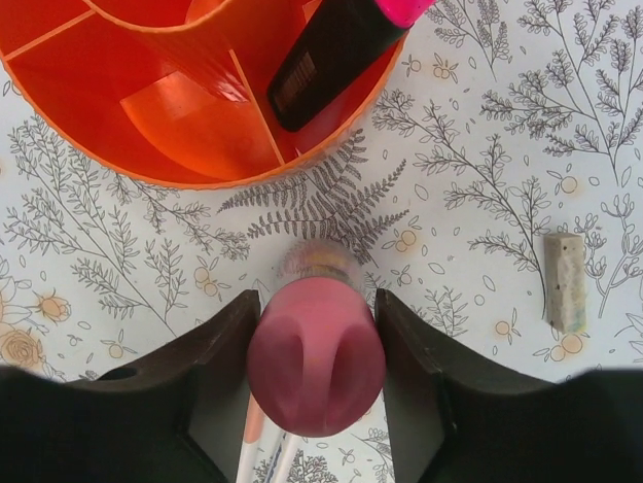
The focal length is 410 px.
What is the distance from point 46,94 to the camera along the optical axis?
5.83 inches

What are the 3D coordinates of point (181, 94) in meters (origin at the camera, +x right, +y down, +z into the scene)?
(-0.071, -0.075, 0.206)

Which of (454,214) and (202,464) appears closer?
(202,464)

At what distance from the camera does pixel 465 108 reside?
0.223 meters

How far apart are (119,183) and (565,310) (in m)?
0.263

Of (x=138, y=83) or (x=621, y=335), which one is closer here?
(x=138, y=83)

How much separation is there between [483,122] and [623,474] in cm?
21.9

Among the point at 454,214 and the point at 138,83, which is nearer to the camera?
the point at 138,83

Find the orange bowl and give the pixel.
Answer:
(188, 119)

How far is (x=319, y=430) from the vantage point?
111mm

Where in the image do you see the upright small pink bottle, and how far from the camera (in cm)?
(316, 351), 10.6 cm

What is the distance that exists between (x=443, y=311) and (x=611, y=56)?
164mm

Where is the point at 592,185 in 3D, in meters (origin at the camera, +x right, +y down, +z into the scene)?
(0.151, -0.031, 0.224)

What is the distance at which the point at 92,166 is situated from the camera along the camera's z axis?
0.783 feet

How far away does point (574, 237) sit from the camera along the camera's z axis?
0.210 metres

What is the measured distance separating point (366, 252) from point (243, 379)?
0.443ft

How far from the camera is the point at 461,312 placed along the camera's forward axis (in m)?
0.238

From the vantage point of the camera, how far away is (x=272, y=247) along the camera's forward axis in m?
0.239

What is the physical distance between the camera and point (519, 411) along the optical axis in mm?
45
